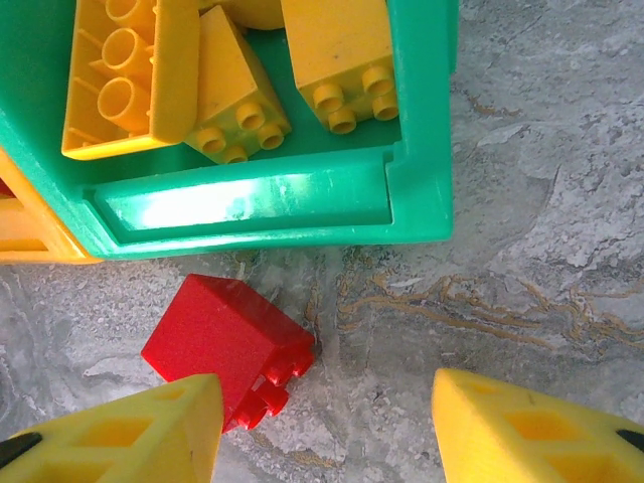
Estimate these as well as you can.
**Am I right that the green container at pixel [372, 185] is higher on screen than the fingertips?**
Yes.

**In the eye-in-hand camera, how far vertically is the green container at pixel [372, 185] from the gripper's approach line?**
4.2 cm up.

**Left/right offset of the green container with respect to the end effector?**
1.2 cm to the right.

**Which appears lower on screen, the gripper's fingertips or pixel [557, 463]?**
Pixel [557, 463].

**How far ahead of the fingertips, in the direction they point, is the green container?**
2.7 cm.

